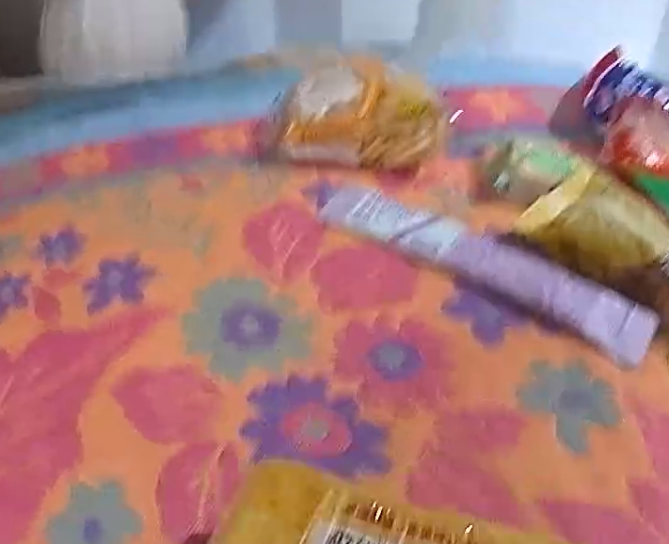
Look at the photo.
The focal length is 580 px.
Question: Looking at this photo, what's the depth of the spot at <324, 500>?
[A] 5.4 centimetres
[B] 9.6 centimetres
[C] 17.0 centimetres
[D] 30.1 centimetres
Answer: [B] 9.6 centimetres

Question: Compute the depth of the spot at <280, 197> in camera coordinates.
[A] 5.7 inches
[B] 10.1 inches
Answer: [B] 10.1 inches

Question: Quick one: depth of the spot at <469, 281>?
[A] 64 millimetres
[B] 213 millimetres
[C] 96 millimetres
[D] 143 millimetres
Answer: [B] 213 millimetres

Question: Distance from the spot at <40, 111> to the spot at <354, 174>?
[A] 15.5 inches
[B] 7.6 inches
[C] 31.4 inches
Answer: [B] 7.6 inches

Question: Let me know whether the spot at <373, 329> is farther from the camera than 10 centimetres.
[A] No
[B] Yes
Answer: [B] Yes

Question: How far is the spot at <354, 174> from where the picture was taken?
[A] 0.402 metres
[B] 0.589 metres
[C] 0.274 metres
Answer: [C] 0.274 metres

